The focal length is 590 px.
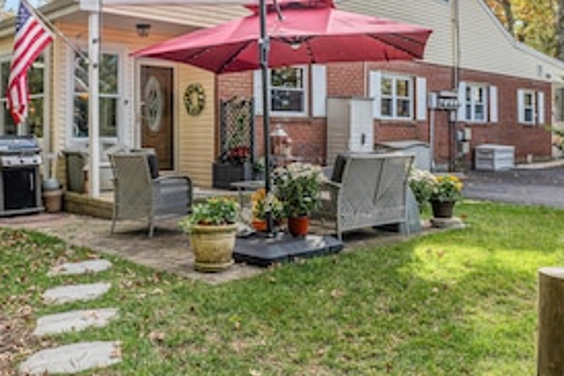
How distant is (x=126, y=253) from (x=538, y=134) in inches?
675

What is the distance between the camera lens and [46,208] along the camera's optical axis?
28.5ft

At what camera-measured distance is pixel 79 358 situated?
3440 mm

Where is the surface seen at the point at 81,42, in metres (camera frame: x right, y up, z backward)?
(-3.26, 2.37, -8.92)

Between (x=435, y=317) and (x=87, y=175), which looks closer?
(x=435, y=317)

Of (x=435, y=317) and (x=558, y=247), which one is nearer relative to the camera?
(x=435, y=317)

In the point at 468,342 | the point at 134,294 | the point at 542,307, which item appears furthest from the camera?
the point at 134,294

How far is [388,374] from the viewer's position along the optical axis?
3.39 m

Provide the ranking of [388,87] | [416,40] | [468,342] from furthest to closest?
[388,87]
[416,40]
[468,342]

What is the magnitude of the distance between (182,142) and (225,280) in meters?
6.20

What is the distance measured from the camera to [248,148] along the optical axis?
10252mm

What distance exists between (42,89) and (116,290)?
5.77m

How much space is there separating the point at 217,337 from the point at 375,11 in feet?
36.2

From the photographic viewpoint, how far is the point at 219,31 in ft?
21.3

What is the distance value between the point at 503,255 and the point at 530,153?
14.6 meters

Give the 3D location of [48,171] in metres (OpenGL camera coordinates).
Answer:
(-3.82, 0.28, -9.12)

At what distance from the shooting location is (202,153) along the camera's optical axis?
412 inches

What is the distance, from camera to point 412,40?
20.5 ft

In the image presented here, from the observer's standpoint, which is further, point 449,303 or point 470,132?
point 470,132

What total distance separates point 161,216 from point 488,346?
4.01 metres

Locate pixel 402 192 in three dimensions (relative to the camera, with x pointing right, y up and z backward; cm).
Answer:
(130, -1, -686)

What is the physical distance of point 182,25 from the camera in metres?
9.32

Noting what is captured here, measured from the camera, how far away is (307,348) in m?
3.69
